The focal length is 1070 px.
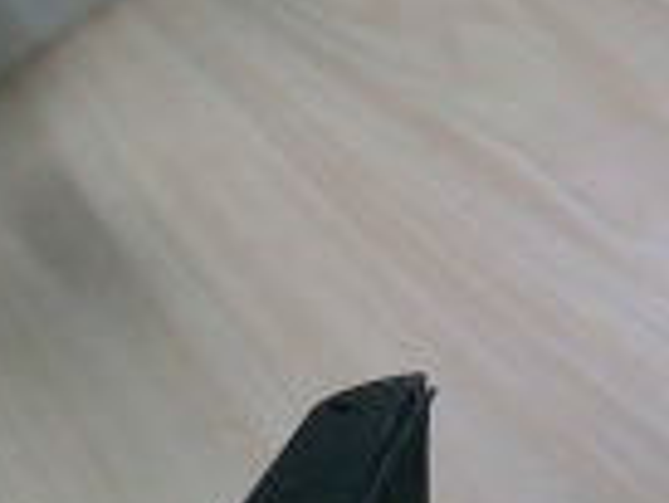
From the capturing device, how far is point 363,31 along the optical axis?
0.326m

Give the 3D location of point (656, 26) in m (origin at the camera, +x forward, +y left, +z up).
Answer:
(0.281, -0.086, 0.061)

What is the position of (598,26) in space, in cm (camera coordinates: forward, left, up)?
(28.9, -7.2, 6.1)

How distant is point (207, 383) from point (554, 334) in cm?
8.5

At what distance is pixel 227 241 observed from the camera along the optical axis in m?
0.293

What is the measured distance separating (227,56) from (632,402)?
181mm

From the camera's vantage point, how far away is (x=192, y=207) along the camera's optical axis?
0.307 metres

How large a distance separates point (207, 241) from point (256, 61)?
67 mm

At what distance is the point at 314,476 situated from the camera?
0.080 metres

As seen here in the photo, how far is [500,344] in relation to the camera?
238 mm

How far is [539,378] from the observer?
22.8 centimetres

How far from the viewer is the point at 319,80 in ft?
1.048

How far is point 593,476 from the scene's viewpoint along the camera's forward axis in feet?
0.684

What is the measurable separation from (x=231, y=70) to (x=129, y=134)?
3.5 centimetres

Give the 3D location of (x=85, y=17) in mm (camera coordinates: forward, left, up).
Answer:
(375, 75, 73)

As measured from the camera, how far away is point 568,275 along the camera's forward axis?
24.2 centimetres
